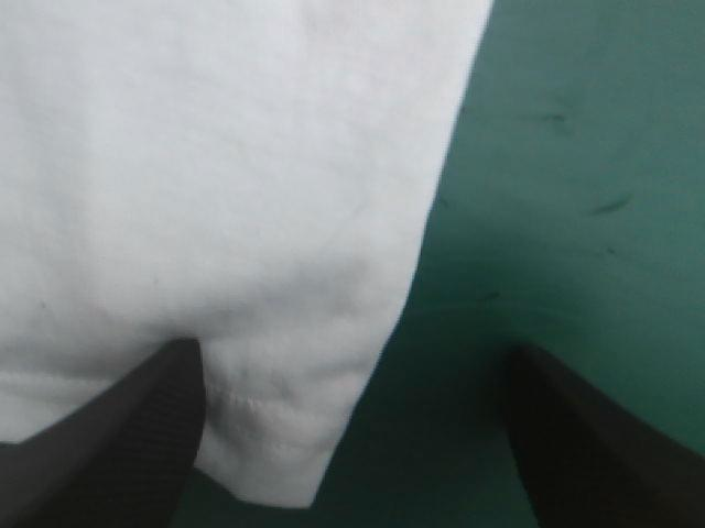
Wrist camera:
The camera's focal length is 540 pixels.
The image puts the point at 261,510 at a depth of 130 mm.
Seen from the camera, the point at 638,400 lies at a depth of 120 mm.
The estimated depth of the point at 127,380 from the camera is 98 mm.
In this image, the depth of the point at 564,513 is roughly 95 mm.
